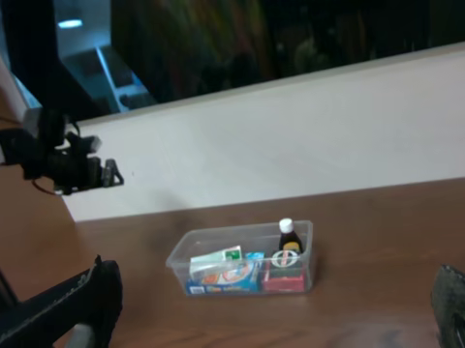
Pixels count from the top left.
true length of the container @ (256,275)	32.2 cm
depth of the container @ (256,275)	65.7 cm
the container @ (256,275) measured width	16.1 cm
